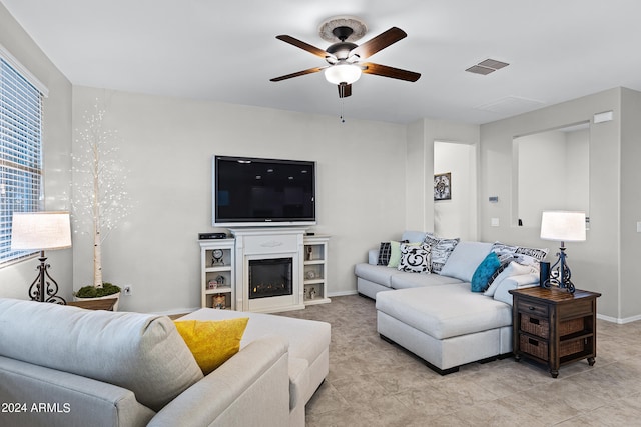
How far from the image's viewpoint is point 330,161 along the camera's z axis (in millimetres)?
5027

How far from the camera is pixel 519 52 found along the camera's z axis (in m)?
3.02

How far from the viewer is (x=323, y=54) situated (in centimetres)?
260

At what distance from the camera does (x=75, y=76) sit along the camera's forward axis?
11.6 ft

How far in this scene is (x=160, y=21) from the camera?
8.21 feet

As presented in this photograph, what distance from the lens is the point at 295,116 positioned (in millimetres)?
4809

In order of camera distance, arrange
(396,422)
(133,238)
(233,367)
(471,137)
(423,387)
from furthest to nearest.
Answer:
(471,137), (133,238), (423,387), (396,422), (233,367)

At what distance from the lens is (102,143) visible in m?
3.88

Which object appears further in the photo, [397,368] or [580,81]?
[580,81]

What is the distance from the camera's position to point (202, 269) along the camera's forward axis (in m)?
4.07

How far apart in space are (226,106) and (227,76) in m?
0.92

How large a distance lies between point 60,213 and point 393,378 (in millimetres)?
2634

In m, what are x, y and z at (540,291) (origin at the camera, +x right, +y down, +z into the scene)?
(1.78, 0.63, 2.81)

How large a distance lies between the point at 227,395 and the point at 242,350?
305 millimetres

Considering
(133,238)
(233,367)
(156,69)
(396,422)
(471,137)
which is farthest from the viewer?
(471,137)

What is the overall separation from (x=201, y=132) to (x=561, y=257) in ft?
13.1

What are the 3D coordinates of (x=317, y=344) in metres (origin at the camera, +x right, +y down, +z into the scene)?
(-0.02, 0.85, 2.24)

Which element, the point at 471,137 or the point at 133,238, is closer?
the point at 133,238

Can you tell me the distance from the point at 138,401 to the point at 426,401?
5.98 ft

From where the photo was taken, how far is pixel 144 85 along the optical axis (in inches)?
149

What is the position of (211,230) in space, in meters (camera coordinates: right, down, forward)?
(-1.36, 0.21, 4.34)

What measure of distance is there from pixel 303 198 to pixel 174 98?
2.01 meters

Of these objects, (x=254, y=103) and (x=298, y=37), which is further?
(x=254, y=103)
